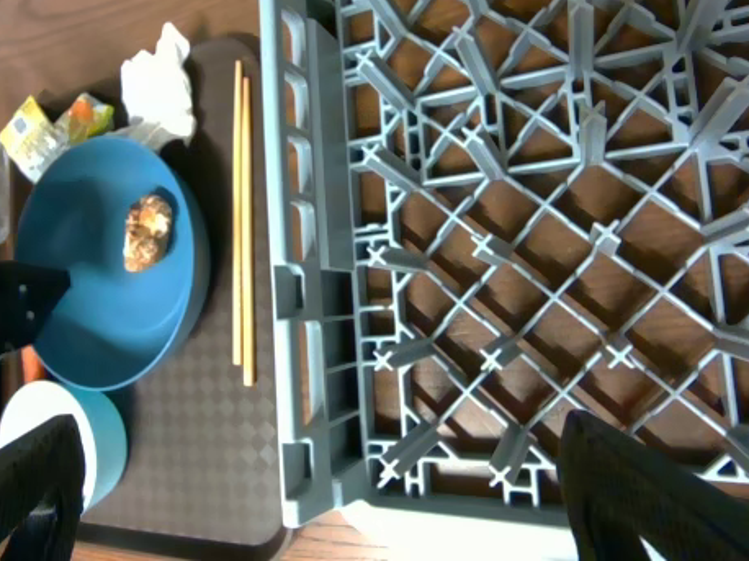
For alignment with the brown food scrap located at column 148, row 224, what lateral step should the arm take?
left by 14.8 cm
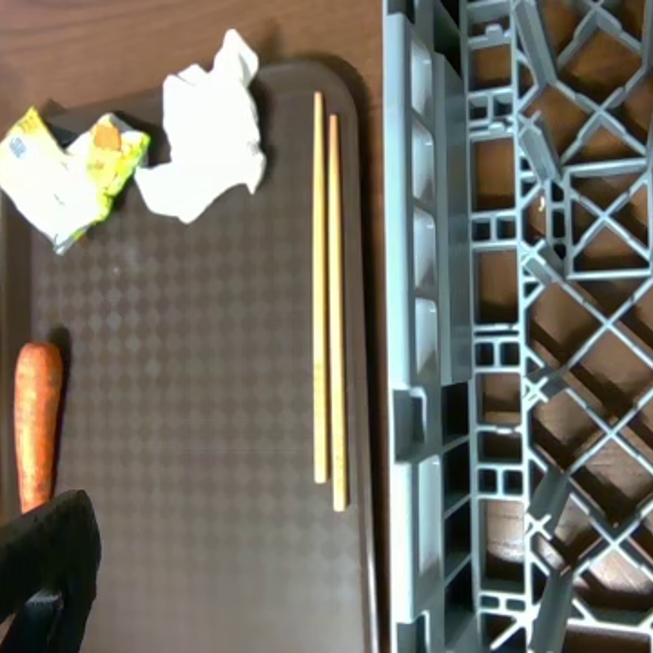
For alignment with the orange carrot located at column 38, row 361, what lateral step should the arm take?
left by 26.4 cm
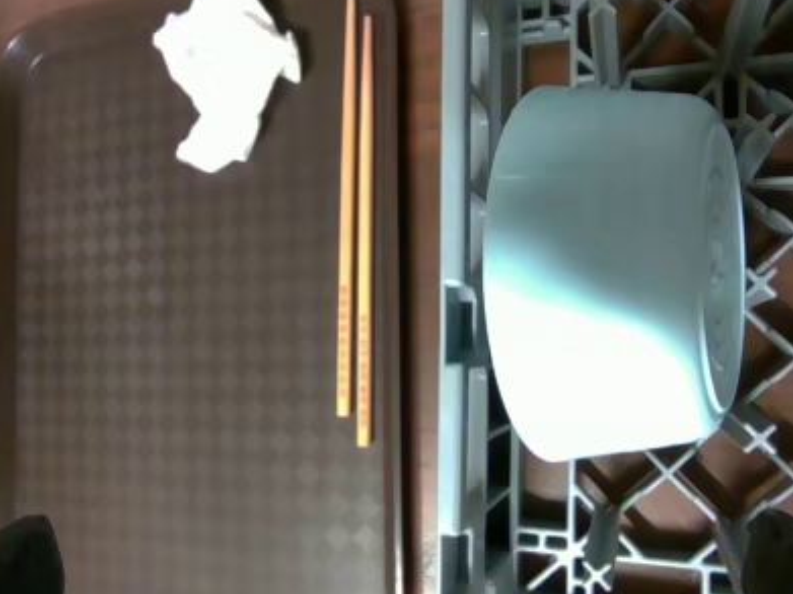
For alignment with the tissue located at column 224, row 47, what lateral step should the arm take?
left by 11.0 cm
